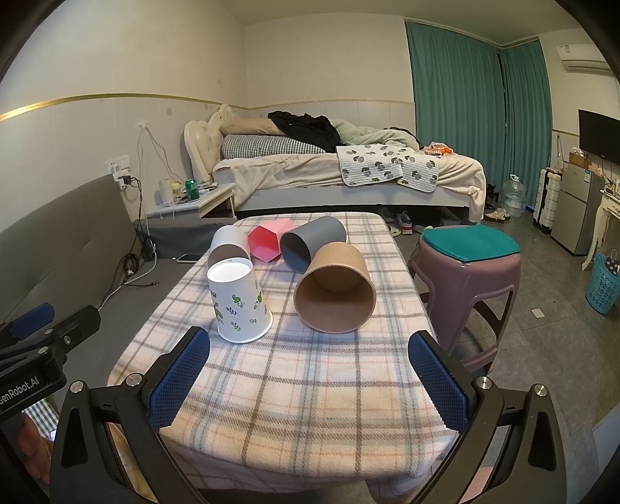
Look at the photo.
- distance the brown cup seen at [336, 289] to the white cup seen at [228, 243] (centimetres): 17.5
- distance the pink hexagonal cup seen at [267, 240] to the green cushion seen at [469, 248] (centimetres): 48.1
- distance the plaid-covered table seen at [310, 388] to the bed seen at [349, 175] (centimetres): 142.5
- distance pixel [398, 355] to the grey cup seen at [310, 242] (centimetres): 20.2
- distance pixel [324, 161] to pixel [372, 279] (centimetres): 129.3
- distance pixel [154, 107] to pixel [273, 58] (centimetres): 200.3
